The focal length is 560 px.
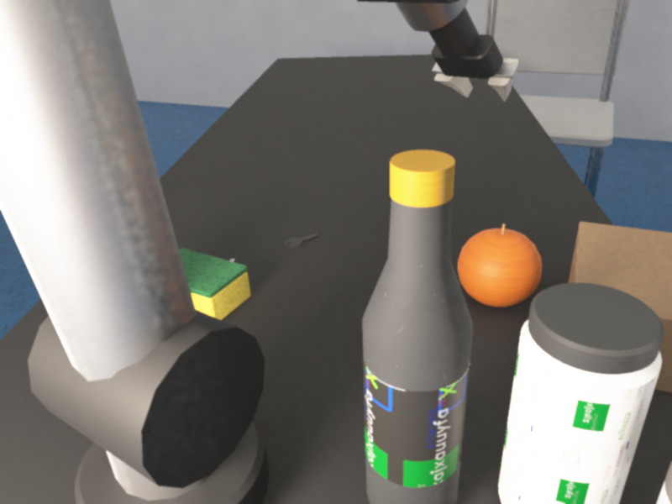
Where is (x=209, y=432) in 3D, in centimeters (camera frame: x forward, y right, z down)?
(31.5, -7.1, 10.1)

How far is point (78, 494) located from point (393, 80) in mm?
1264

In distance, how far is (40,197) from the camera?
0.761 feet

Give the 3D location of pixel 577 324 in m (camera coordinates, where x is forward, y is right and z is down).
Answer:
(0.283, 0.121, 0.036)

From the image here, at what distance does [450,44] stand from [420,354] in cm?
42.1

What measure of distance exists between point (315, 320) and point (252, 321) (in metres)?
0.06

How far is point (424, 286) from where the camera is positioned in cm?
27.7

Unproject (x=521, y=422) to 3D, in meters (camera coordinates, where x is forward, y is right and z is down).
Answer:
(0.315, 0.103, 0.095)

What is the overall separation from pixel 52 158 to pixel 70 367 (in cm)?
13.0

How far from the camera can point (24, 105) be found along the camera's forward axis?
21.2cm

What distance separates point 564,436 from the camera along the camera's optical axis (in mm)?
292

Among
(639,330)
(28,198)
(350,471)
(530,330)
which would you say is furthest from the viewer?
(350,471)

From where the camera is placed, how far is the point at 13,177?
22.9 cm

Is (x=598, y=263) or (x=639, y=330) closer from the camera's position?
(x=639, y=330)

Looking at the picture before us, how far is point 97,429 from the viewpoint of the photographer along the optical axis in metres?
0.29

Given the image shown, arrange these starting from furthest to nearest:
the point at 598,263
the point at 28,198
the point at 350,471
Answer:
1. the point at 598,263
2. the point at 350,471
3. the point at 28,198

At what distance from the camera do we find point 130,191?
0.25 meters

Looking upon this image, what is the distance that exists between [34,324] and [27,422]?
144 millimetres

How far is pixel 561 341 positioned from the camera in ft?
0.90

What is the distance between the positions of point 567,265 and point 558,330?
36.7cm

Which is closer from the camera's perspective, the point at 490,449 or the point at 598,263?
the point at 490,449

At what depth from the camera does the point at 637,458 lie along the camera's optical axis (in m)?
0.39

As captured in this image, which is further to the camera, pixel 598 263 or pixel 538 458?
pixel 598 263
